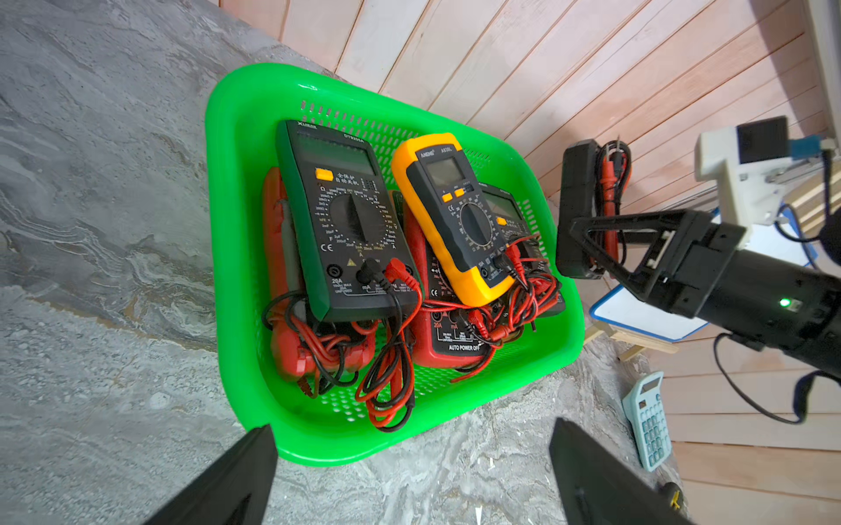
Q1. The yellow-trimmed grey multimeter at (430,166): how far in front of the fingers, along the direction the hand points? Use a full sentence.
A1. In the pointing direction, the distance still to close between the jaws and the yellow-trimmed grey multimeter at (430,166) is 18 cm.

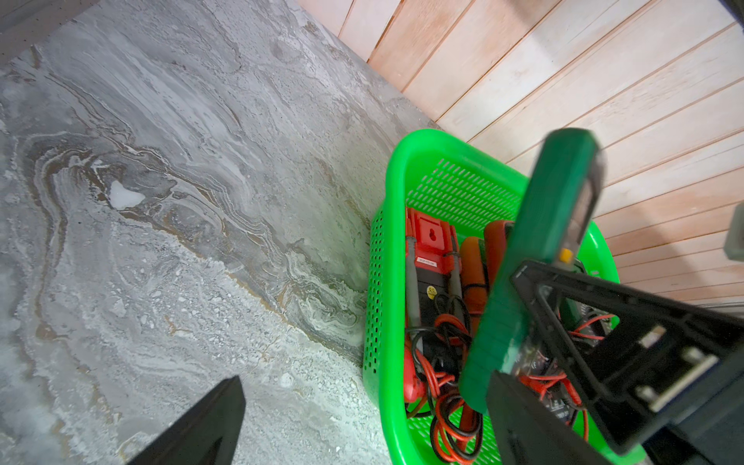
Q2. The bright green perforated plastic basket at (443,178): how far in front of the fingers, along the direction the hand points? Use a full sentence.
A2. In the pointing direction, the distance still to close between the jaws and the bright green perforated plastic basket at (443,178) is 21 cm.

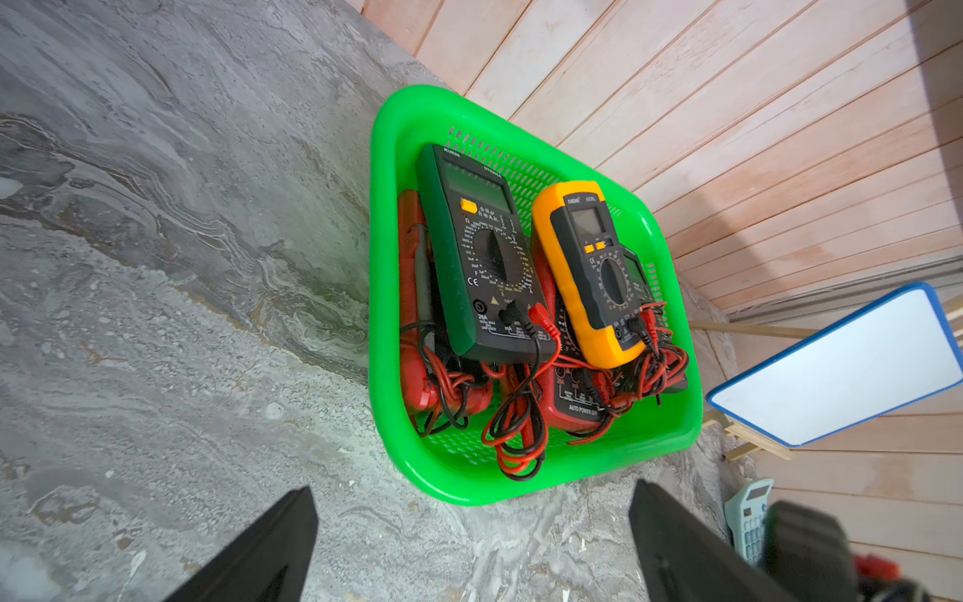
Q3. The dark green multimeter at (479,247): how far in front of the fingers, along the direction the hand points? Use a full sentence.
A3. In the pointing direction, the distance still to close between the jaws and the dark green multimeter at (479,247) is 16 cm.

